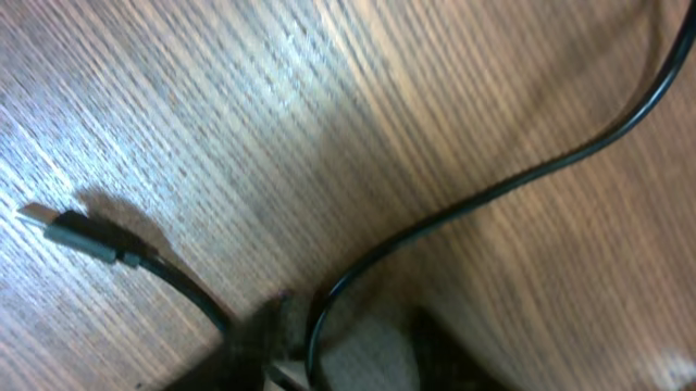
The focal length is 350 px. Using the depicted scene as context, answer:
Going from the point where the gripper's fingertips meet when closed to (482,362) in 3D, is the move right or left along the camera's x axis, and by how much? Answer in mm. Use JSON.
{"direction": "right", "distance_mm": 41}

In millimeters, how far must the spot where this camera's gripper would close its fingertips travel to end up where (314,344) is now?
14

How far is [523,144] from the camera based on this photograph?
3.71 inches

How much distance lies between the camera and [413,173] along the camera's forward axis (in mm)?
94

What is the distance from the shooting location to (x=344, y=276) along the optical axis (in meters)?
0.10

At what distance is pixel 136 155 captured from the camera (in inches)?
3.57

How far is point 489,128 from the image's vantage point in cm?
9.3

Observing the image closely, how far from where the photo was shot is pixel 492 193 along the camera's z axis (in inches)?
3.74

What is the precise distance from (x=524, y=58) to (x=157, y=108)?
0.311 ft

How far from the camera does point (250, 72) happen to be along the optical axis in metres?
0.09

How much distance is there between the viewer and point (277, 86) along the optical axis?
0.292ft

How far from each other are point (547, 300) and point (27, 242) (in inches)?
5.75

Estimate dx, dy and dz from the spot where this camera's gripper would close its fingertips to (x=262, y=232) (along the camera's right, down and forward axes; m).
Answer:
(-0.022, -0.024, 0.001)

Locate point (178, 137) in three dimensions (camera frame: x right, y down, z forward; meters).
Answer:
(-0.044, -0.015, 0.090)

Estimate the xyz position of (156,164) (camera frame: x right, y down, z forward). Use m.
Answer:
(-0.050, -0.008, 0.091)

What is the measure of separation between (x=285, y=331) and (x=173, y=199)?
48 mm

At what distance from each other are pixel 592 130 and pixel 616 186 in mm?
18

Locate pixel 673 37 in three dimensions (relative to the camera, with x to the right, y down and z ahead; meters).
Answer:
(0.084, -0.041, 0.091)

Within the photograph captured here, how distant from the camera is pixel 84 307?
0.322 feet

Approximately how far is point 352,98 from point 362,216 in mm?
31

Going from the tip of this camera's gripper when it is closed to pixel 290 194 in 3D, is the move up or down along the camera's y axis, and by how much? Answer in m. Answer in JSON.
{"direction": "up", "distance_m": 0.034}

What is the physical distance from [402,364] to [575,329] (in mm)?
53
